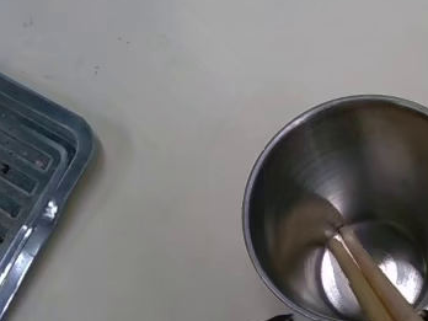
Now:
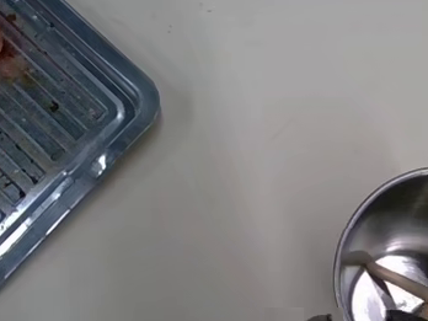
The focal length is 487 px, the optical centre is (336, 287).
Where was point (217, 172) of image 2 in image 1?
[165, 189]
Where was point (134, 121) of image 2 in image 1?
[75, 159]
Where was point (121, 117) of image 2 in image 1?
[64, 160]
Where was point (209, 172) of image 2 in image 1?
[158, 191]
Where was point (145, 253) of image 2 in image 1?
[114, 283]
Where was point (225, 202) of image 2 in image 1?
[179, 215]
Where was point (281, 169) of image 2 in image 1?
[224, 170]
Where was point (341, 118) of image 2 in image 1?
[272, 107]
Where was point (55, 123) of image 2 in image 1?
[9, 183]
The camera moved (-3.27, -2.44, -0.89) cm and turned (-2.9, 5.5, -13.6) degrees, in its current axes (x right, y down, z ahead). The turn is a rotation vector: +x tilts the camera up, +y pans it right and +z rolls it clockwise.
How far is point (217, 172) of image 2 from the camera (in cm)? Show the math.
Same point in image 1: (165, 189)
Lens distortion: small
Without the rotation = (165, 189) rotated by (2.9, -5.5, 13.6) degrees = (141, 114)
Disparity in x = 141 - 217 = -76 px
Pixels from centre = 141 - 336 = -195 px
Depth = (focal length * move right - pixels from centre * move ahead) / disparity = (487 * (-3.27) - (-195) * (-0.89)) / (-76) = (-1592.49 - 173.55) / (-76) = -1766.04 / (-76) = 23.2 cm
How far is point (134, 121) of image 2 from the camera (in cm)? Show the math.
Same point in image 1: (75, 159)
Lens distortion: small
Without the rotation = (75, 159) rotated by (2.9, -5.5, 13.6) degrees = (51, 56)
Disparity in x = 51 - 134 = -83 px
Pixels from centre = 51 - 336 = -285 px
Depth = (focal length * move right - pixels from centre * move ahead) / disparity = (487 * (-3.27) - (-285) * (-0.89)) / (-83) = (-1592.49 - 253.65) / (-83) = -1846.14 / (-83) = 22.2 cm
